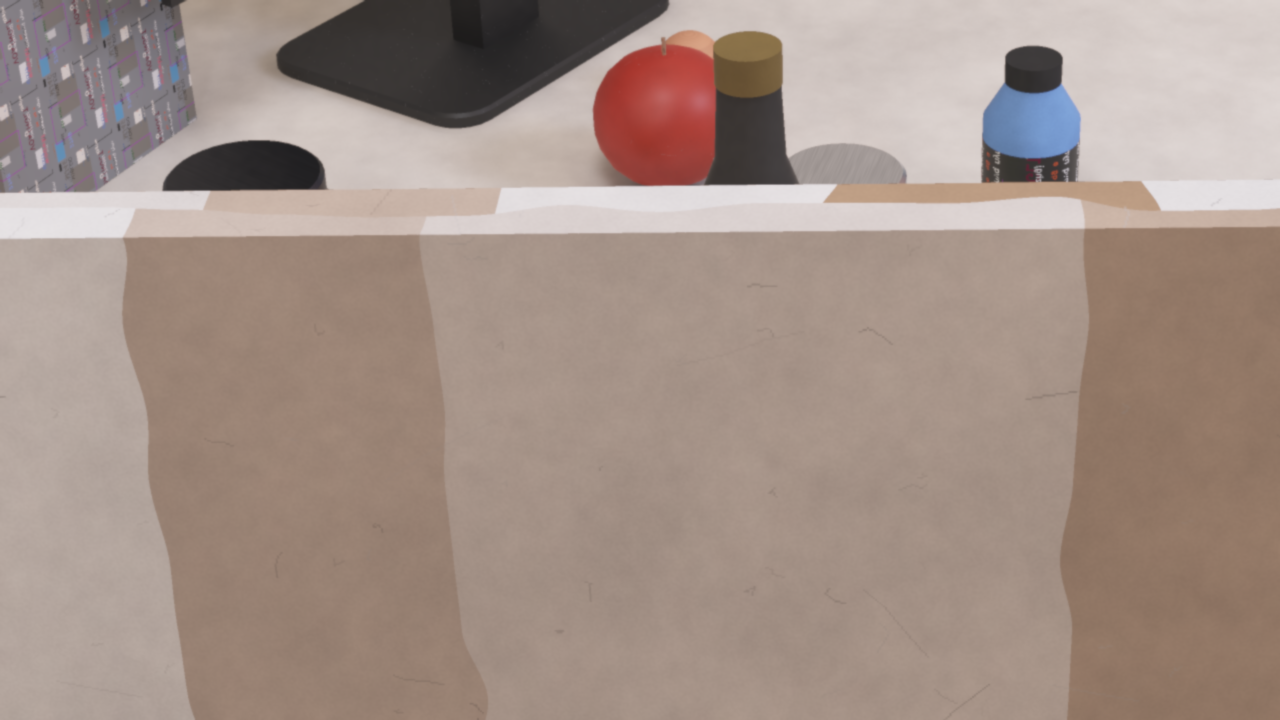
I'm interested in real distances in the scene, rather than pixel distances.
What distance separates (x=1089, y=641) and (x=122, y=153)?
41.12 inches

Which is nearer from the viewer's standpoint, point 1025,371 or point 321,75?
point 1025,371

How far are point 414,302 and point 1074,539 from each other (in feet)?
0.514

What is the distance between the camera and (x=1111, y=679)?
2.007 ft

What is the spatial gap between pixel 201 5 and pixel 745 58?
715 mm

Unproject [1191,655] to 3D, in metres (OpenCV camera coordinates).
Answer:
(0.127, 0.068, 0.606)

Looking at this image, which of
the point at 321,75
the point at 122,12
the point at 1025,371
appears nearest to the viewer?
the point at 1025,371

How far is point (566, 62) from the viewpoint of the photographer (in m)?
1.632

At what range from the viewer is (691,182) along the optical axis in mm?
1491

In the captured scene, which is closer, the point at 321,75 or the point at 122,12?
the point at 122,12

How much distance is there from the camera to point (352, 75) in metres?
1.627

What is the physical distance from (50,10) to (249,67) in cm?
21.8

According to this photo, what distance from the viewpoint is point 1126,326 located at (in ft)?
1.837

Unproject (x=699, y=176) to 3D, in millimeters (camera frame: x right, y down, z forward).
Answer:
(33, -103, 1486)

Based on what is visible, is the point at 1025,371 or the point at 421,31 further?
the point at 421,31

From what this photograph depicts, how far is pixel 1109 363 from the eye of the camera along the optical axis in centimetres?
56.5

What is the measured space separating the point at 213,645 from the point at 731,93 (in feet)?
1.834

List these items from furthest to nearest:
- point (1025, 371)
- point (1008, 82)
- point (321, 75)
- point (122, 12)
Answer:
point (321, 75), point (122, 12), point (1008, 82), point (1025, 371)

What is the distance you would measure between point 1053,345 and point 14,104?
3.281ft

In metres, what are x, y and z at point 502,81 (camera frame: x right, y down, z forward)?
(-0.084, -0.170, 1.610)

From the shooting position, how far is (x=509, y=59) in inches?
64.39

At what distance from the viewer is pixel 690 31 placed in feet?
5.214

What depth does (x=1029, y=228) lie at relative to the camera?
1.800 feet
